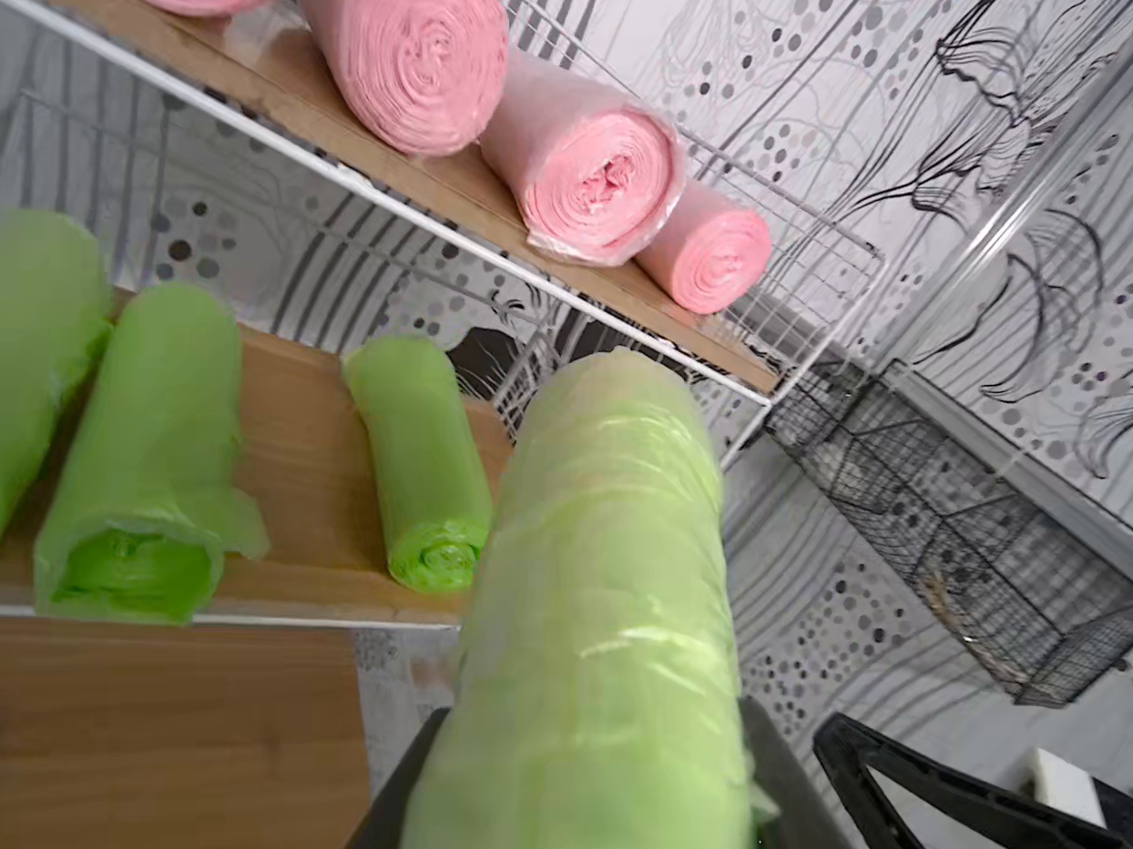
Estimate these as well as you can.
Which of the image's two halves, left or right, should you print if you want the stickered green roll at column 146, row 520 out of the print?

right

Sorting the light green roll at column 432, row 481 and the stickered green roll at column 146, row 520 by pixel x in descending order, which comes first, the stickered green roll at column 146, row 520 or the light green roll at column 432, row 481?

the light green roll

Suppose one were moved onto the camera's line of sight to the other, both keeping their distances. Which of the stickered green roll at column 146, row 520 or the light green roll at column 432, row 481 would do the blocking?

the stickered green roll

